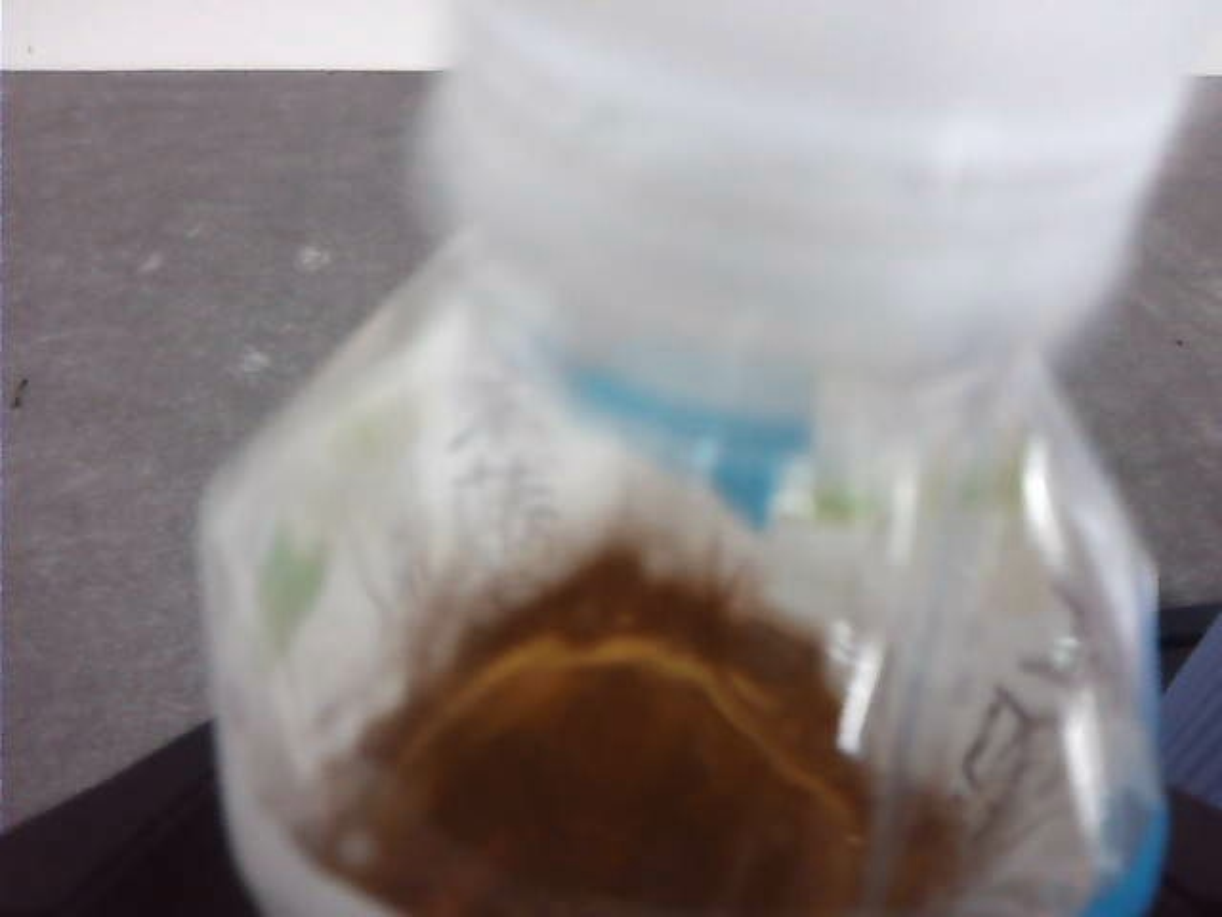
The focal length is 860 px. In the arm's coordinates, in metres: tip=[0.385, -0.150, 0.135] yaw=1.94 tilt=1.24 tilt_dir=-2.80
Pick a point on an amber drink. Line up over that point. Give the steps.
Amber drink: at (629, 763)
Spot straight below the gripper: (613, 848)
Offset right in the picture ≈ 0.005 m
Offset up in the picture ≈ 0.031 m
Picture right, in the arm's axes = (cos(yaw), sin(yaw)) = (cos(1.94), sin(1.94)) = (-0.361, 0.933)
Picture up, in the arm's axes = (-sin(yaw), cos(yaw)) = (-0.933, -0.361)
Move = offset right · picture right + offset up · picture up = 0.005 · (-0.361, 0.933) + 0.031 · (-0.933, -0.361) = (-0.031, -0.007) m
Target = tip + move = (0.385, -0.150) + (-0.031, -0.007) = (0.354, -0.157) m
Length of the move = √((-0.031)² + (-0.007)²) = 0.032 m
Already lined up (within 0.02 m)? 0.032 ≥ 0.02, so no
